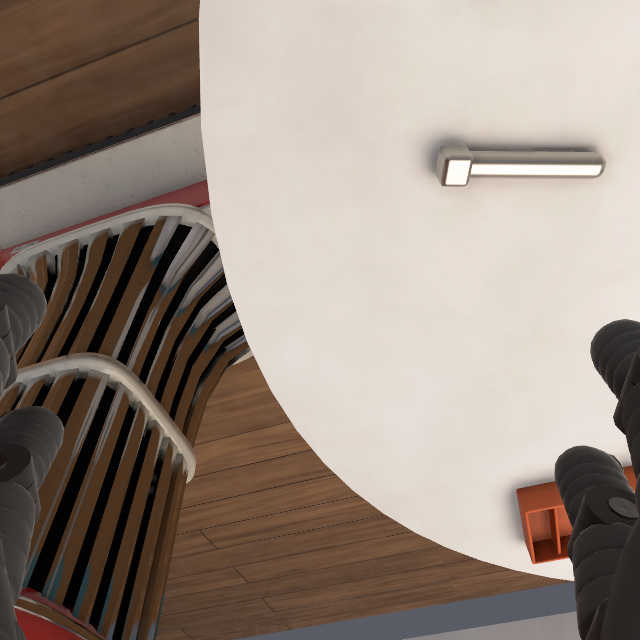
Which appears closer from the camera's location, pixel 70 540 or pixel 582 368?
pixel 582 368

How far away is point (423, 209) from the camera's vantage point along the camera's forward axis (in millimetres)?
270

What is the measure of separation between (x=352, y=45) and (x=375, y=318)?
149mm

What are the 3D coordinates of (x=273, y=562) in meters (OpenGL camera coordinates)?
(-0.175, -0.910, -1.965)

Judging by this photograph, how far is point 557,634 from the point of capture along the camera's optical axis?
2268 millimetres

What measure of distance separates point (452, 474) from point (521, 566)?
179 mm

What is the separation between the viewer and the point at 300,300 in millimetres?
304

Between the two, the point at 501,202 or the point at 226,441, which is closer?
the point at 501,202

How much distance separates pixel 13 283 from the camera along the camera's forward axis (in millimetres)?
119

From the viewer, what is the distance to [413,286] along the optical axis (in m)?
0.300

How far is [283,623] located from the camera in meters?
2.302

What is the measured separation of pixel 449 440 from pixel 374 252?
0.576ft

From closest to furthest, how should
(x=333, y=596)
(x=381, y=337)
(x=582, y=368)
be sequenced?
(x=381, y=337), (x=582, y=368), (x=333, y=596)

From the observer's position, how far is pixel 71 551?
0.469 metres

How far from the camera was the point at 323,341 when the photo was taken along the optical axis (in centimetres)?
32.4

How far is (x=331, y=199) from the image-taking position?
26.5 cm

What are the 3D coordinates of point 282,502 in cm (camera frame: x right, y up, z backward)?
(-12.3, -60.0, -172.0)

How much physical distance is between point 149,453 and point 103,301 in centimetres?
21.6

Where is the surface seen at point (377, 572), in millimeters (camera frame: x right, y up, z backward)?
(224, -982, -2036)

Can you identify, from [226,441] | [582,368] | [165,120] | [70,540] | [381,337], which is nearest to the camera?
[381,337]

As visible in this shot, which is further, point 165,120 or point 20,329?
point 165,120

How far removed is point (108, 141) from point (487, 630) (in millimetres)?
2504

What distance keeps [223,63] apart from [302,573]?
210.4cm
